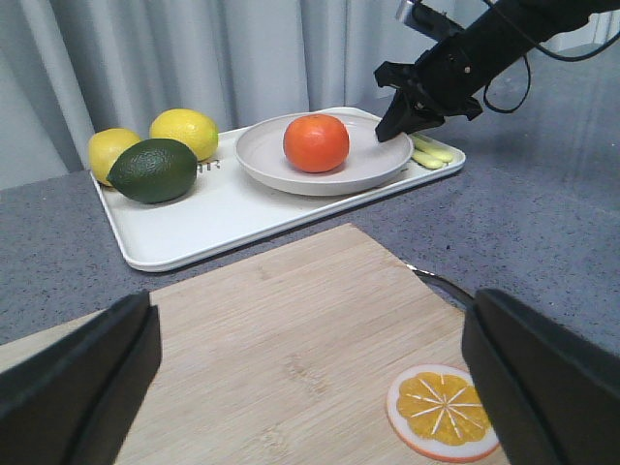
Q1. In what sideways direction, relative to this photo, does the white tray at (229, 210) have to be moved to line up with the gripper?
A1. right

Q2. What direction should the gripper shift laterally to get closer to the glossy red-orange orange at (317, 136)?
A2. right

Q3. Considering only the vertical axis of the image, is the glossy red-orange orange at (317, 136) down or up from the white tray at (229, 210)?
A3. up

